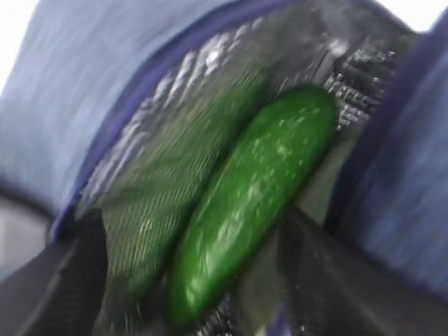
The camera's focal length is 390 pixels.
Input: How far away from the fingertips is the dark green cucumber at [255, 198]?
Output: 2.5 cm
